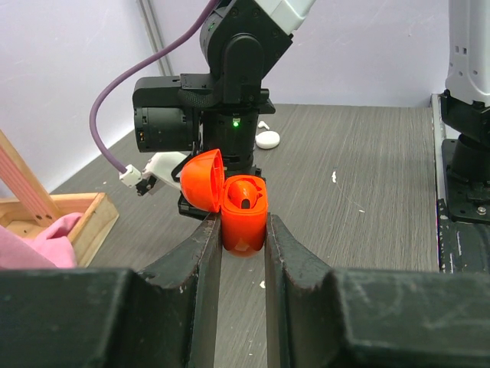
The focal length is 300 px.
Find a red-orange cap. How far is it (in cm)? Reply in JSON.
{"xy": [203, 174], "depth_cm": 12.6}
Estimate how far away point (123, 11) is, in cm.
77.0
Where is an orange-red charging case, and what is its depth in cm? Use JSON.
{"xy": [239, 195], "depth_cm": 13.6}
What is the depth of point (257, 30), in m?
0.236
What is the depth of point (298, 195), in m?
0.490
